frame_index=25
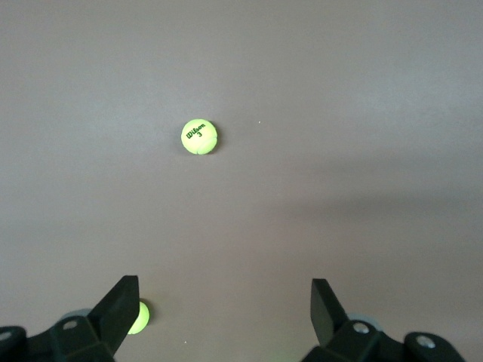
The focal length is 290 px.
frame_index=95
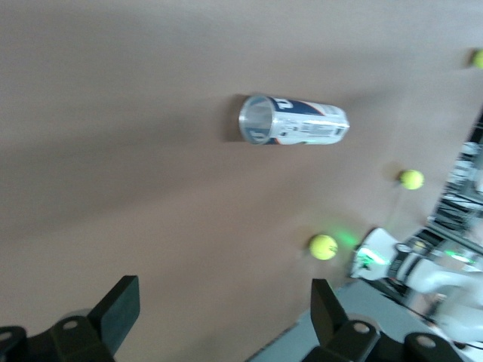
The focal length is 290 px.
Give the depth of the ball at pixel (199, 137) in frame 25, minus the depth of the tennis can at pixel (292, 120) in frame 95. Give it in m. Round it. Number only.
0.10

